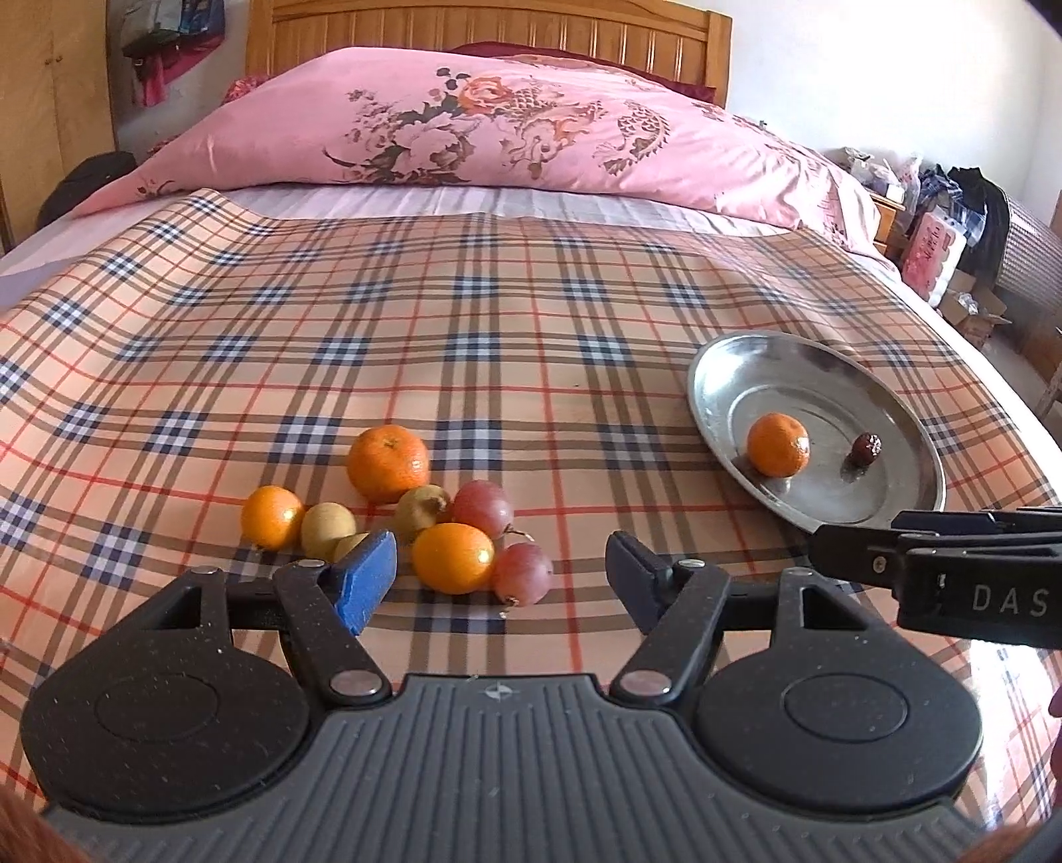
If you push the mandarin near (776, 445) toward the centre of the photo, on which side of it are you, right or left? right
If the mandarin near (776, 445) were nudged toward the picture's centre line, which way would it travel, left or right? left
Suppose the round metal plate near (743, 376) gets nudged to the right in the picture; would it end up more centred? no
